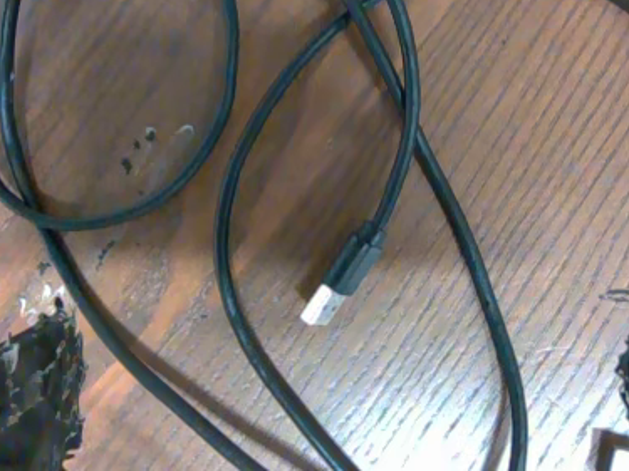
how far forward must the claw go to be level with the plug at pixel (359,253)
Around 0.064 meters.

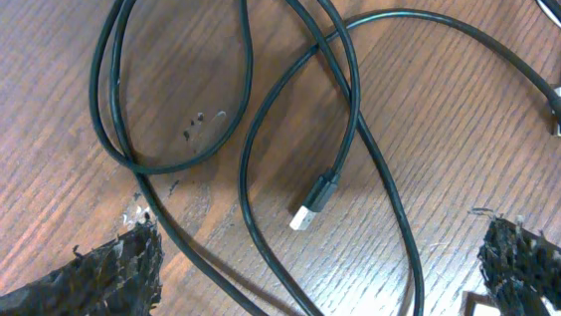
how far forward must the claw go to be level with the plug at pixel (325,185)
Around 0.065 meters.

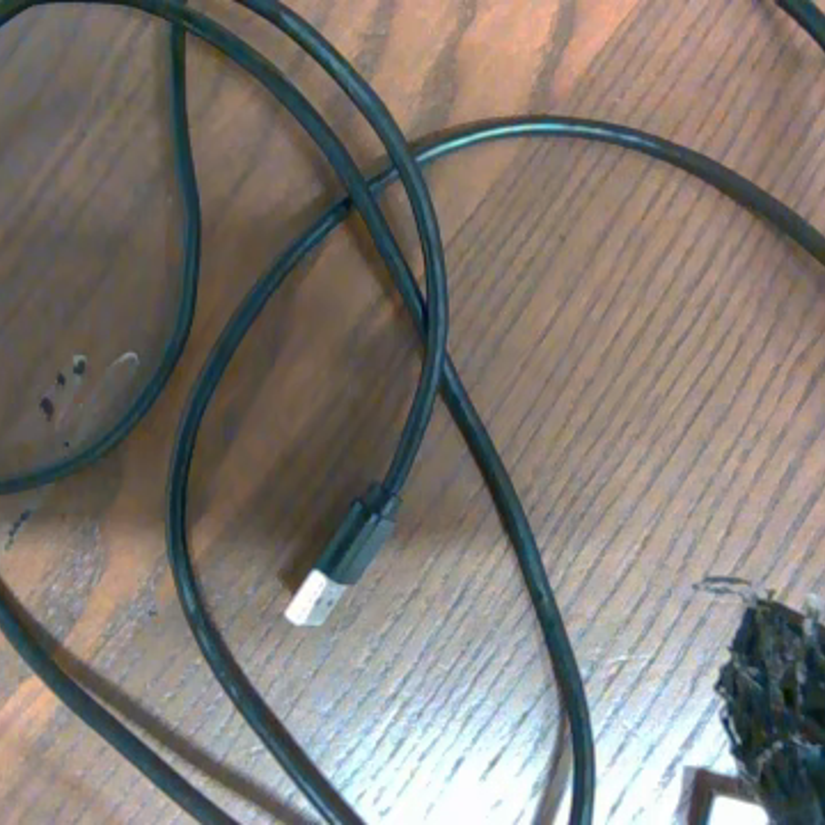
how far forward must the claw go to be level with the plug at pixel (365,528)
Around 0.064 meters.

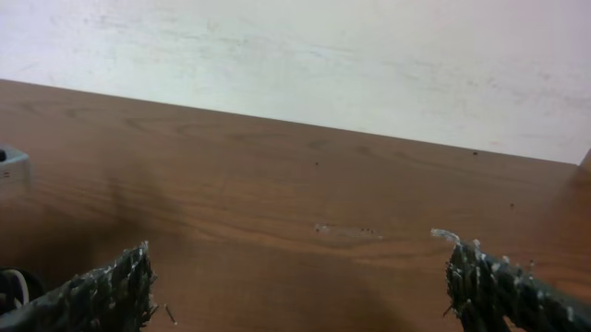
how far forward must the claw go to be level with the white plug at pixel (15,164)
Around 0.088 meters.

